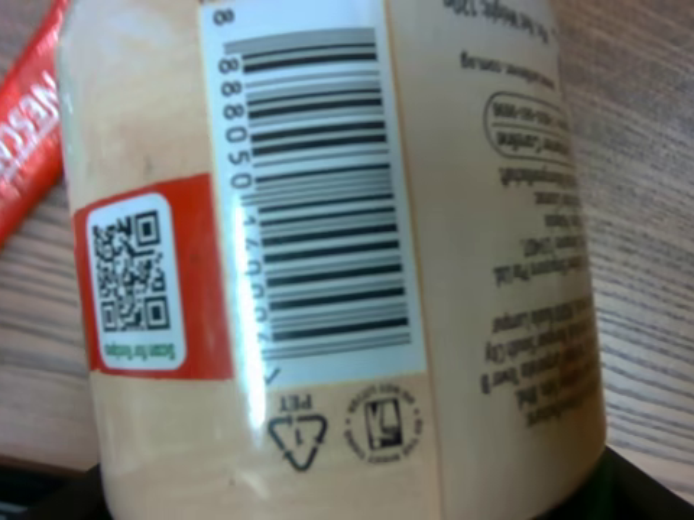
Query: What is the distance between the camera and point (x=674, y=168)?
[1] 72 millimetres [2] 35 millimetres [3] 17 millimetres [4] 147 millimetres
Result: 4
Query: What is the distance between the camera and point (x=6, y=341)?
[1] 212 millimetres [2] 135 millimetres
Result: 1
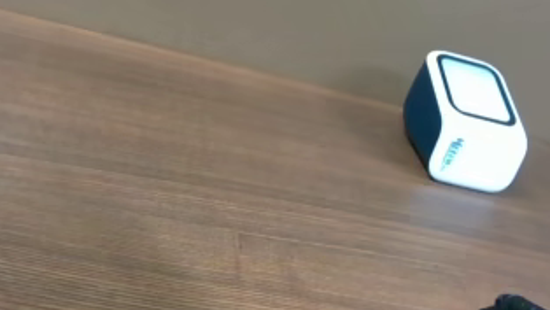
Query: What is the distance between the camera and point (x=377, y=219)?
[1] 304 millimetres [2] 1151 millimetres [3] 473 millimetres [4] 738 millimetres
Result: 3
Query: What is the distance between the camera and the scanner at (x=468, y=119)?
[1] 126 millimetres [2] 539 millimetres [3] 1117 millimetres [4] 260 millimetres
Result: 2
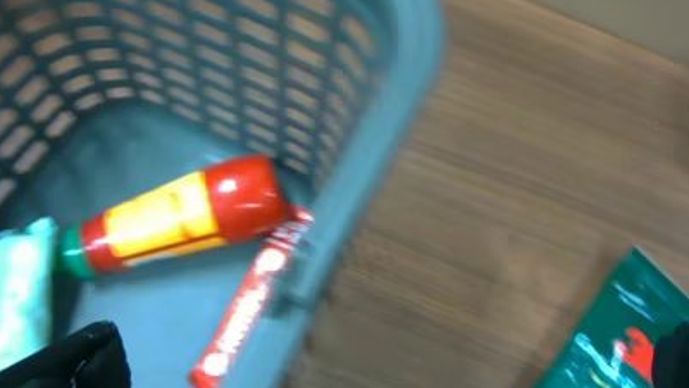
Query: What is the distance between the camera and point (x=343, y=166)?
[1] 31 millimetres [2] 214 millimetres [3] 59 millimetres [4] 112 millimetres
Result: 2
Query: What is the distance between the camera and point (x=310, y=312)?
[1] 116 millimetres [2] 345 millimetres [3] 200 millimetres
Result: 3
